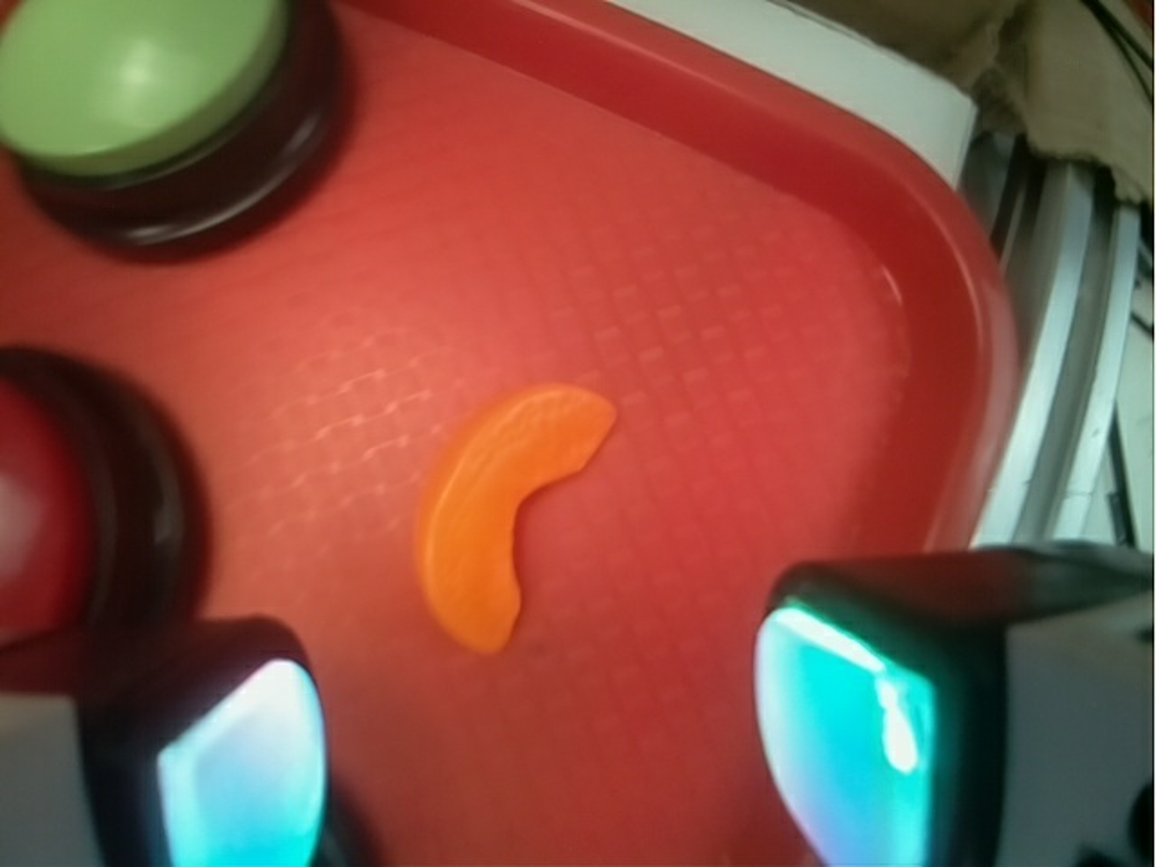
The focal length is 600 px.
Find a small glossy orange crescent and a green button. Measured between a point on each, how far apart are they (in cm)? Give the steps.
Small glossy orange crescent: pixel (506, 510), depth ≈ 12.7 cm
Green button: pixel (138, 80), depth ≈ 11.4 cm
Offset across the image ≈ 11.8 cm
Depth offset = 12.7 - 11.4 = 1.3 cm
Straight-line distance = √(offset across the image² + depth offset²) = √(11.8² + 1.3²) = 11.9 cm
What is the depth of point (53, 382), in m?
0.116
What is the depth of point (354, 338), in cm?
14.1
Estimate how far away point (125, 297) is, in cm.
13.9
